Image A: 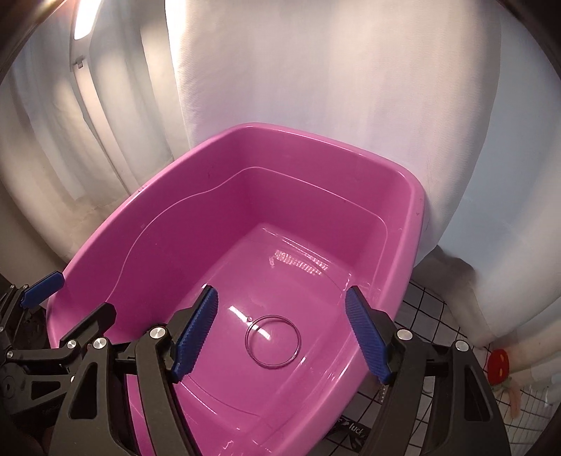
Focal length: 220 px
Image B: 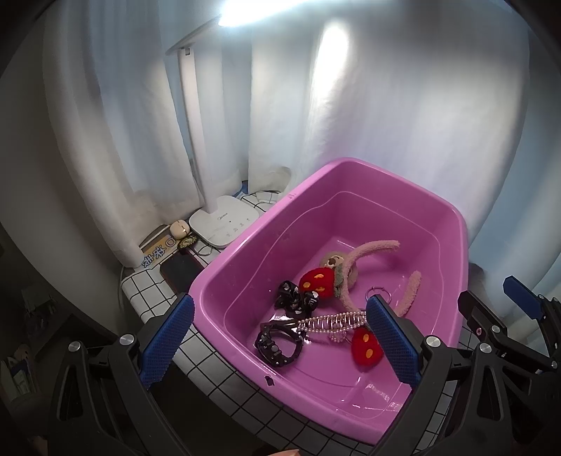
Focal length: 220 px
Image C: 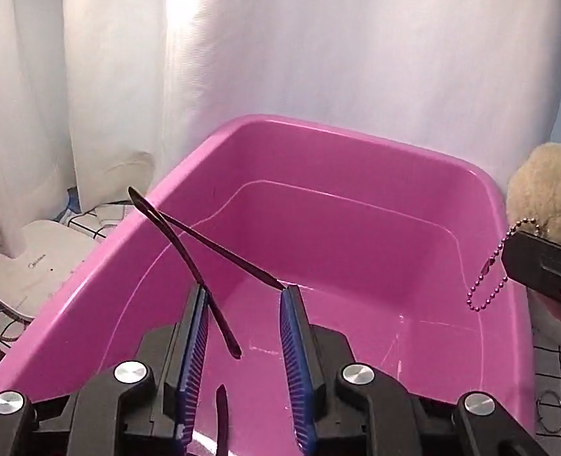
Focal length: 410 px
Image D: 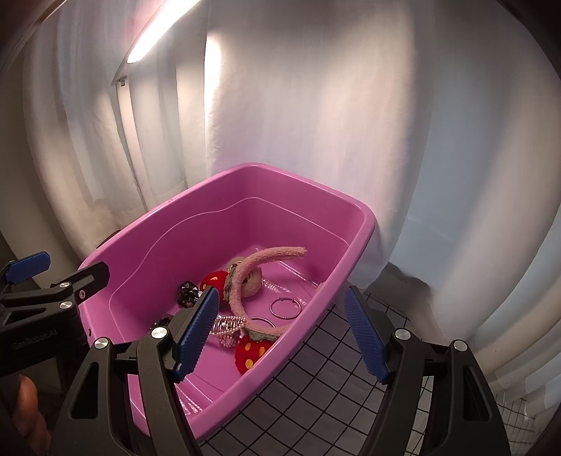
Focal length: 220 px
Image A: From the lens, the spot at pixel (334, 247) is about 31.4 centimetres away.
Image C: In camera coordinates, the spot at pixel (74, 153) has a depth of 44.5 centimetres.
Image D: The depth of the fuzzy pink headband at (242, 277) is 34.6 centimetres.
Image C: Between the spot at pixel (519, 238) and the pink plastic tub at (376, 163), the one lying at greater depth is the pink plastic tub at (376, 163).
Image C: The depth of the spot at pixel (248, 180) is 39.0 centimetres.
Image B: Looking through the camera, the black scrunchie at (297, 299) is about 33.3 centimetres away.
